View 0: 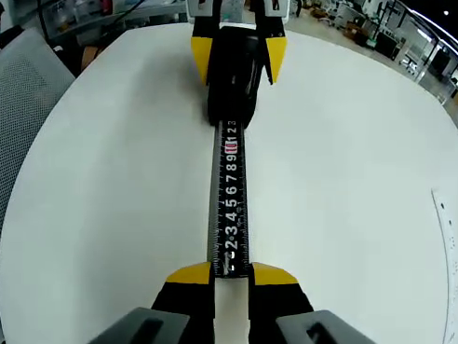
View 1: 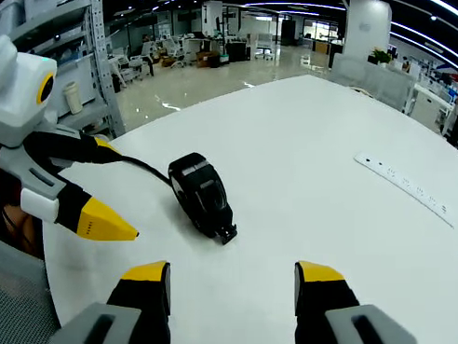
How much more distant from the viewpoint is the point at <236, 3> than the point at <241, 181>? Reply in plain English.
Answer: Relative to the camera, the point at <236, 3> is deeper than the point at <241, 181> by 431.8 cm.
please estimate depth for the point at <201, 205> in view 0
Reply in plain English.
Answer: The depth at the point at <201, 205> in view 0 is 15.0 cm.
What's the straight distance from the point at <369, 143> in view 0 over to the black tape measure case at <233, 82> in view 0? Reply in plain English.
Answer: Measured point to point, the point at <369, 143> in view 0 and the black tape measure case at <233, 82> in view 0 are 18.9 cm apart.
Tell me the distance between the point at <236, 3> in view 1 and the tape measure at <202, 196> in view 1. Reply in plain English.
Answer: The Euclidean distance from the point at <236, 3> in view 1 to the tape measure at <202, 196> in view 1 measures 705.1 cm.
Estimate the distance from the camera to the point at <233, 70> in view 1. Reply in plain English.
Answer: The depth of the point at <233, 70> in view 1 is 401.7 cm.
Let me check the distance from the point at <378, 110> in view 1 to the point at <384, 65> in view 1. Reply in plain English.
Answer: The point at <378, 110> in view 1 and the point at <384, 65> in view 1 are 307.0 cm apart.
